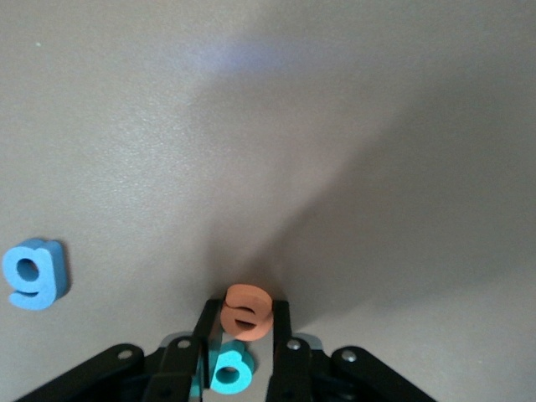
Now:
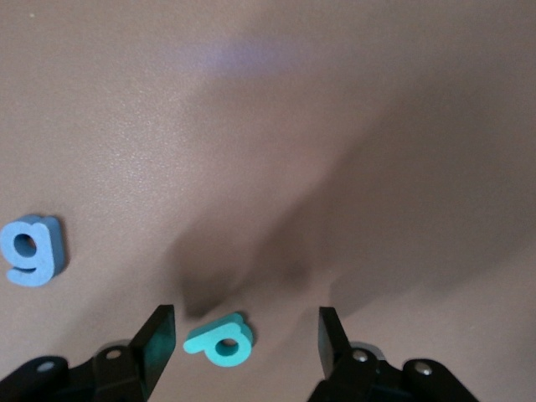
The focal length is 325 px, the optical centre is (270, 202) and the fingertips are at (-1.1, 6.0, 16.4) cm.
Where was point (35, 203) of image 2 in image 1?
[38, 227]
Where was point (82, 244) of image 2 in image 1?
[84, 268]
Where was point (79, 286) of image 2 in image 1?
[81, 309]
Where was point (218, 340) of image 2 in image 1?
[219, 367]
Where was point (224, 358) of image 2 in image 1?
[225, 385]
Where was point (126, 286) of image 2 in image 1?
[128, 309]
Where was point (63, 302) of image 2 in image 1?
[64, 325]
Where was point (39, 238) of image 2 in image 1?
[42, 263]
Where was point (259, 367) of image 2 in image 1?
[259, 394]
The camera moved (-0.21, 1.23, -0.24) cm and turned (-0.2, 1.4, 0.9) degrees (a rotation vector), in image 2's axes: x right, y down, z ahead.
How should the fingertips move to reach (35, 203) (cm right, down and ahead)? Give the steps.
Same point in image 1: (38, 227)
Lens distortion: small
With the camera's turn undone = (38, 227) rotated by (0.2, -1.4, -0.9) degrees = (26, 230)
Parallax in y = 230 - 203 = 27 px
Pixels from centre = 230 - 202 = 28 px
Depth = (focal length · move down - pixels from centre · move ahead) / parallax = (325 · 1.23 - 28 · (-0.24)) / 27 = (399.75 - (-6.72)) / 27 = 406.47 / 27 = 15.1 cm
Right of the camera = (x - centre x) · depth / focal length = (35 - 270) · 15.1 / 325 = -10.9 cm
Down from the camera = (y - centre y) · depth / focal length = (203 - 202) · 15.1 / 325 = 0.0 cm
From the fingertips = (right, down, depth) - fingertips = (-10.9, 0.0, 15.1) - (-1.1, 6.0, 16.4) = (-9.8, -6.0, -1.3) cm
Between the fingers? no
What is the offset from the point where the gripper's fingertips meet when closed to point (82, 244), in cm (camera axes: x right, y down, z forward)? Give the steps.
Same point in image 1: (84, 268)
Lens distortion: small
With the camera's turn undone = (84, 268) rotated by (0.2, -1.4, -0.9) degrees = (75, 271)
Parallax in y = 271 - 244 = 27 px
Pixels from centre = 271 - 202 = 69 px
Depth = (focal length · move down - pixels from centre · move ahead) / parallax = (325 · 1.23 - 69 · (-0.24)) / 27 = (399.75 - (-16.56)) / 27 = 416.31 / 27 = 15.4 cm
Right of the camera = (x - centre x) · depth / focal length = (82 - 270) · 15.4 / 325 = -8.9 cm
Down from the camera = (y - centre y) · depth / focal length = (244 - 202) · 15.4 / 325 = 2.0 cm
From the fingertips = (right, down, depth) - fingertips = (-8.9, 2.0, 15.4) - (-1.1, 6.0, 16.4) = (-7.8, -4.0, -1.0) cm
Between the fingers? no
